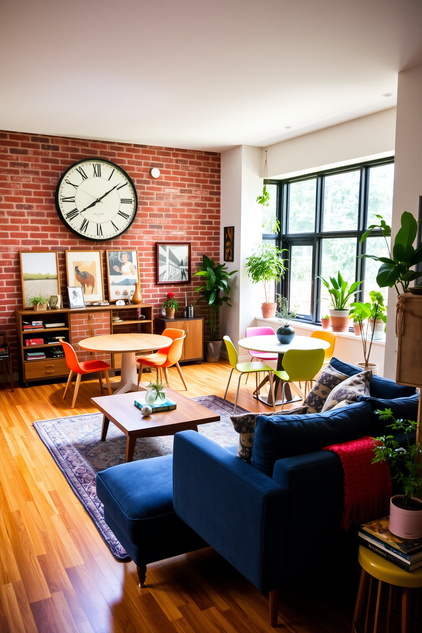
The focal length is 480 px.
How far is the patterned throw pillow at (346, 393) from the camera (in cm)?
282.6
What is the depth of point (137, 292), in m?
6.543
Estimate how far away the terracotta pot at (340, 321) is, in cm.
564.1
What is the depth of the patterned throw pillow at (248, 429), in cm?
222.7
